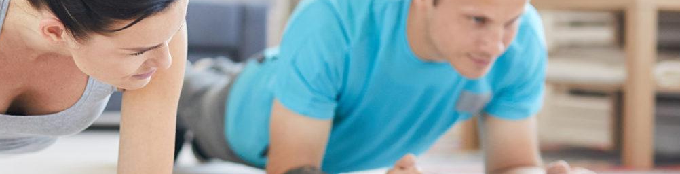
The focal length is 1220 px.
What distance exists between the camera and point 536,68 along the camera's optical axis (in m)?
1.99

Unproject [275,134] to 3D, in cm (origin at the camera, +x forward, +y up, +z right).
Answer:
(188, -7, -10)

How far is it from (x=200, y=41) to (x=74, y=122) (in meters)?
2.09

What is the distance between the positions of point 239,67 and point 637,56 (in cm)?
110

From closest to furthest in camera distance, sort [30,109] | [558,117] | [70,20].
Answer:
[70,20] → [30,109] → [558,117]

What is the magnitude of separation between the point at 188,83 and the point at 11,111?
3.08 ft

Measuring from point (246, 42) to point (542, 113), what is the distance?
42.9 inches

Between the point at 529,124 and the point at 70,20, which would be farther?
the point at 529,124

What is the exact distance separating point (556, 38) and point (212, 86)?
1.91 meters

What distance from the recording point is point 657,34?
3815 millimetres

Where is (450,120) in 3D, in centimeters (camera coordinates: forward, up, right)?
(210, -6, 19)

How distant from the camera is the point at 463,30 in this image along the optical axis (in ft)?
5.78

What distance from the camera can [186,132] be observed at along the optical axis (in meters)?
2.85

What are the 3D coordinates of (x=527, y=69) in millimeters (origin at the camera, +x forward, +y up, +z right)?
(1972, 27, 296)

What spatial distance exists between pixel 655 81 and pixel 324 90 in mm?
1582

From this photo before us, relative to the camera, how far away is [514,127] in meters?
2.00

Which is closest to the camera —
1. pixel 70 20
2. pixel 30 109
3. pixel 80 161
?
pixel 70 20

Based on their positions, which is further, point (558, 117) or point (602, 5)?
point (558, 117)

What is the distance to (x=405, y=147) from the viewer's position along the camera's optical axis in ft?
7.20

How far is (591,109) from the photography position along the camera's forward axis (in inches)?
159

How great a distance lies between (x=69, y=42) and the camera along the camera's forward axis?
1.25m

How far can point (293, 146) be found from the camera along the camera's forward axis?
1.87 metres

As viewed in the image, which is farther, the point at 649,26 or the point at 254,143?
the point at 649,26
